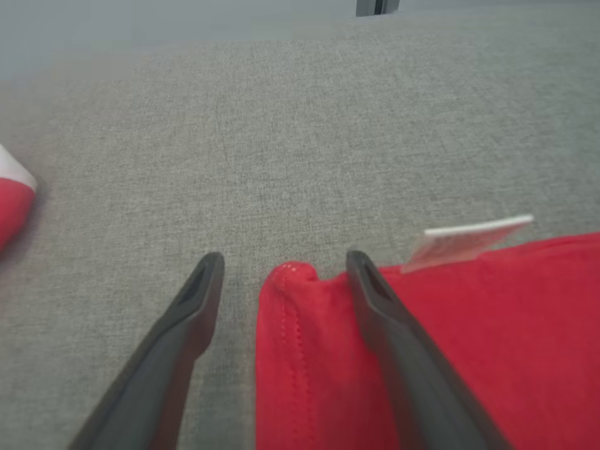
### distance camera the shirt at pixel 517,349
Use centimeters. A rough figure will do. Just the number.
9

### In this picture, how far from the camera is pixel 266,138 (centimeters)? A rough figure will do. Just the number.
16

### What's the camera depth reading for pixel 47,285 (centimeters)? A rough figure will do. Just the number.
12

